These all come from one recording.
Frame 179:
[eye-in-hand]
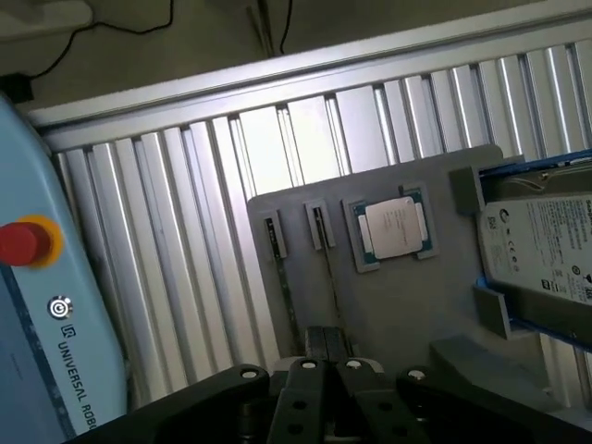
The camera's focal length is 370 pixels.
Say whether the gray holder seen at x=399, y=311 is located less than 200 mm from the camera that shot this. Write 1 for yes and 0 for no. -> 0
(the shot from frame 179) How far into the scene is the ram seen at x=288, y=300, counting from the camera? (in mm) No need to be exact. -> 288 mm
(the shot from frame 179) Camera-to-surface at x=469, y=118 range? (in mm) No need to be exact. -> 293 mm
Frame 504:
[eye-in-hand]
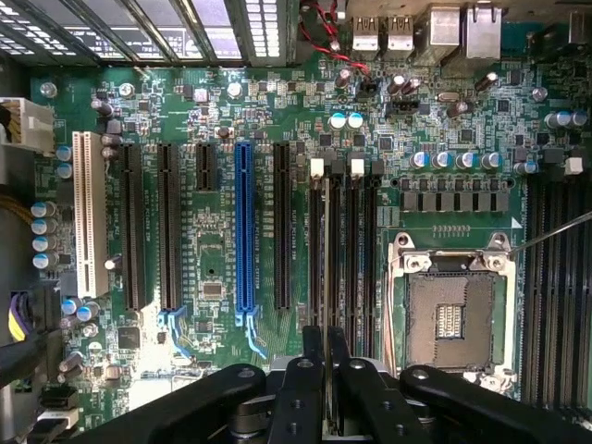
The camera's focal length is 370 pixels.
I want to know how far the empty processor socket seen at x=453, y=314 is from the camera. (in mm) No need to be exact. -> 207 mm
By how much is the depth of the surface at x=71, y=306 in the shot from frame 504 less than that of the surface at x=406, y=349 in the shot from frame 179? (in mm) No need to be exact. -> 96 mm
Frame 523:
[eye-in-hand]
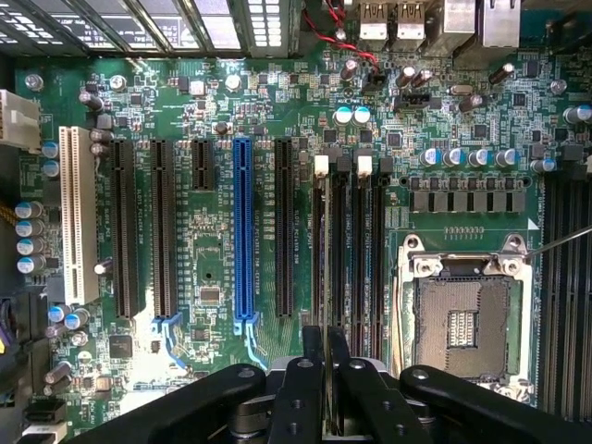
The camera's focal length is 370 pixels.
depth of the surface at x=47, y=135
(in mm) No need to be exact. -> 184 mm
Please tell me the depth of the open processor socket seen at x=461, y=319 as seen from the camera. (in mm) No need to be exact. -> 194 mm
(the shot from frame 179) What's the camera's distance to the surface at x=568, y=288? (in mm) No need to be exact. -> 201 mm
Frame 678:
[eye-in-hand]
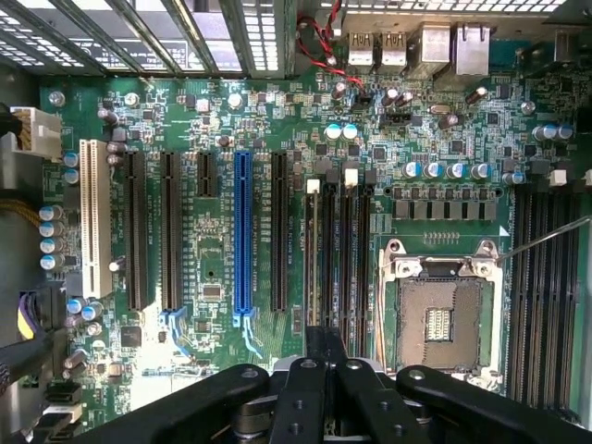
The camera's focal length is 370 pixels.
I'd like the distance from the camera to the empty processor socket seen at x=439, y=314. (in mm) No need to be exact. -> 215 mm
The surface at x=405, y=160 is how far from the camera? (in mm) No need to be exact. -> 211 mm
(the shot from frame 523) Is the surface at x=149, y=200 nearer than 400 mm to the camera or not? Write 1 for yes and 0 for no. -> 1
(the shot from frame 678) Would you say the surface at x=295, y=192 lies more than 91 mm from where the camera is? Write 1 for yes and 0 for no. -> 1
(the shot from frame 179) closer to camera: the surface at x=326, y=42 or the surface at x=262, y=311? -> the surface at x=262, y=311
